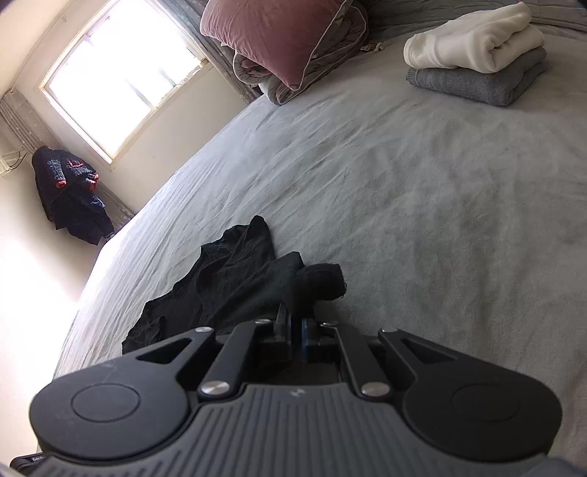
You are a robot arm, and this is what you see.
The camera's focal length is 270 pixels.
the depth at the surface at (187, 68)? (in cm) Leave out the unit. 205
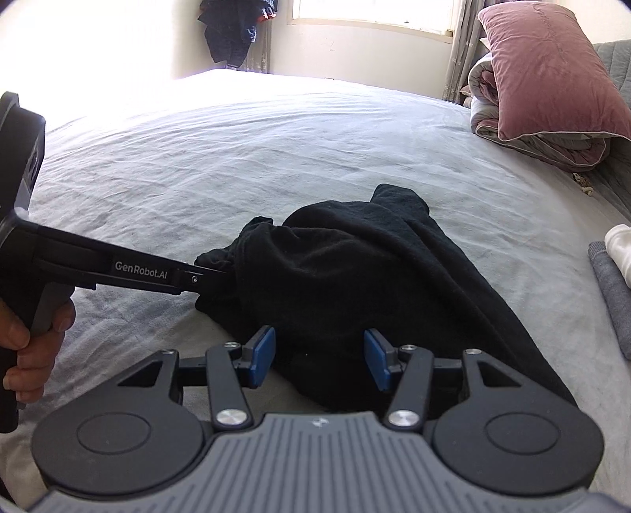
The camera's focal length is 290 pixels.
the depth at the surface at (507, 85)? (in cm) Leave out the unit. 53
